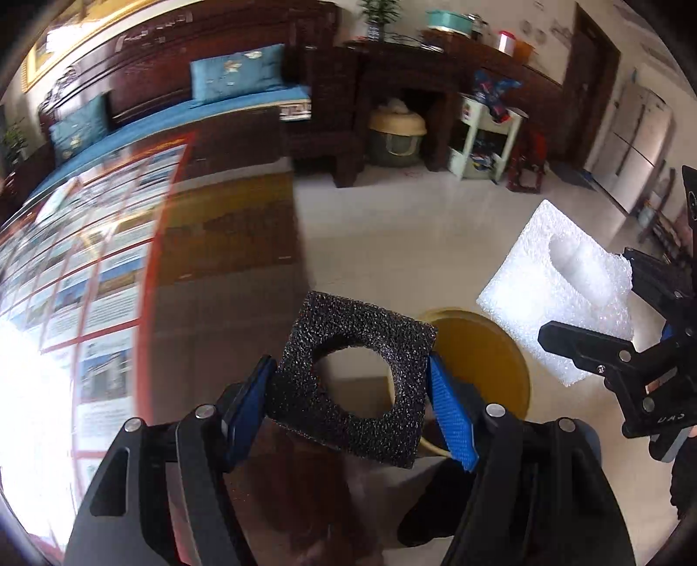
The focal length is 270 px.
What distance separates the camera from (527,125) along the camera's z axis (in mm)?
1342

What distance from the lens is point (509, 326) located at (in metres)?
0.119

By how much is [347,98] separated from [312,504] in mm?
1227

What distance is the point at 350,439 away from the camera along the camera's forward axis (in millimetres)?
92

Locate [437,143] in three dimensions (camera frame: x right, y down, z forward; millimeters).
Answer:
(496, -827, 1288)

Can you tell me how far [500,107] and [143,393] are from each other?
180.7 cm

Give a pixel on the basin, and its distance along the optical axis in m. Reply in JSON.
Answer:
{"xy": [488, 348], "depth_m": 0.507}

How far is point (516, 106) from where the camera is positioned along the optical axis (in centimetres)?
124.8

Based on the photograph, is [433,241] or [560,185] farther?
[560,185]

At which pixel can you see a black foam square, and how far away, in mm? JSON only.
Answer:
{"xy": [331, 409], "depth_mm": 101}

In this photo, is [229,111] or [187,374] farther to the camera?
[229,111]

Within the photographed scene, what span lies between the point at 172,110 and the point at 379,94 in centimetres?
111.4

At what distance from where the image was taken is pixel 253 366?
157 mm

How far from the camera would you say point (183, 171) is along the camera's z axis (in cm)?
31.5

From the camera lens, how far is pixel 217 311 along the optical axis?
17.9 centimetres

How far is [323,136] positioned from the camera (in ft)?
3.253

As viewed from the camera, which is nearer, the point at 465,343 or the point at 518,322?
the point at 518,322

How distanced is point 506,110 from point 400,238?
114.4cm

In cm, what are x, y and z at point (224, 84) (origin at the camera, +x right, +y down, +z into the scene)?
(-63.0, -104.3, 93.8)
